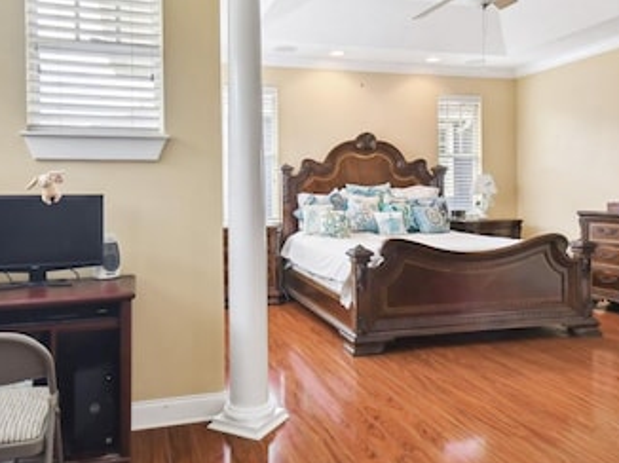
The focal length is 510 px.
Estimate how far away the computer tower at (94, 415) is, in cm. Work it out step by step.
Opposite edges: (91, 365), (91, 456)
Actual size ~ 37.3 cm
Size in pixels = 456 - 365 = 91 px
Distance from the camera = focal length * actual size / size in pixels = 510 * 37.3 / 91 = 209.0 cm
